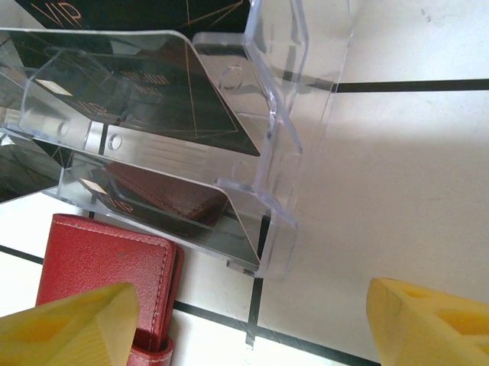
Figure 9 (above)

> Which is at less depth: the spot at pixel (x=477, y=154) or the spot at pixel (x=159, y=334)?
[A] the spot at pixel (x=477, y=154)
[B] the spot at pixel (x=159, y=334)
[A]
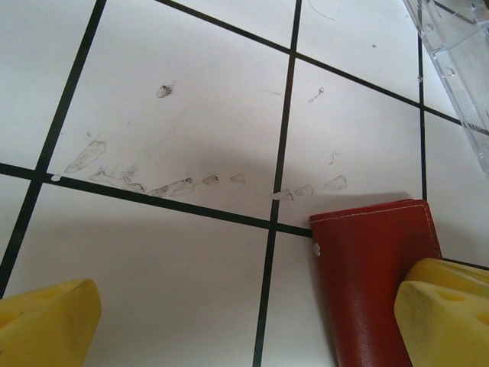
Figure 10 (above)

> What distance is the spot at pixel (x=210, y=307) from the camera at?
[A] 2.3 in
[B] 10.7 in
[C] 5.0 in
[C]
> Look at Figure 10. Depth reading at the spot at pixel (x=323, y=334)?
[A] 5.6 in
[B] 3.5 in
[A]
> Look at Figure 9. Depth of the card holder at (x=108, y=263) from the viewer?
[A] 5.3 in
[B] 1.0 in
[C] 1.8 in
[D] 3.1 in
[A]
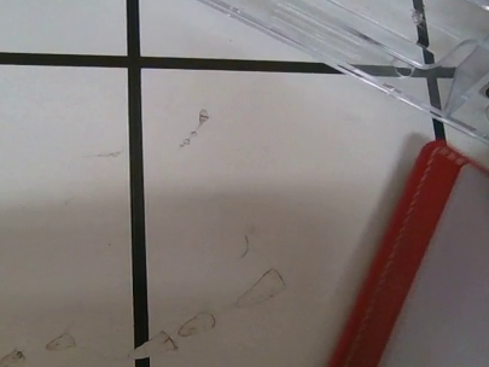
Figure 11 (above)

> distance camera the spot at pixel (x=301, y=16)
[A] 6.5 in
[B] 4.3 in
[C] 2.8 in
[A]
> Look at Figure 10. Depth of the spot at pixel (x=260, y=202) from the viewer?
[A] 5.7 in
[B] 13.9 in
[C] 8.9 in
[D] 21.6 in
[A]
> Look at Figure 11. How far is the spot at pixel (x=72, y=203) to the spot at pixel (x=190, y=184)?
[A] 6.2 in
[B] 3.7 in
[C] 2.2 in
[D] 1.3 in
[D]
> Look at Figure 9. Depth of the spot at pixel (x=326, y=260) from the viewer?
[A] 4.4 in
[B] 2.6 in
[A]
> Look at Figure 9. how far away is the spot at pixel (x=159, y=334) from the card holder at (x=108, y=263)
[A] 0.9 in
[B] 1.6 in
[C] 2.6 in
[B]
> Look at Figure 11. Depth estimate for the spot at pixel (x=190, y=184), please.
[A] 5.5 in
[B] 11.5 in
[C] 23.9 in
[A]
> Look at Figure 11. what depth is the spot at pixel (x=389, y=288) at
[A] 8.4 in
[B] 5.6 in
[B]
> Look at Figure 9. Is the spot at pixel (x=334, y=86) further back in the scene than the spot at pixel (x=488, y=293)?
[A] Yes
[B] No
[A]
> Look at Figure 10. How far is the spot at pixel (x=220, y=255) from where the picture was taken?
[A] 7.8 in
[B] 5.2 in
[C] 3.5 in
[B]
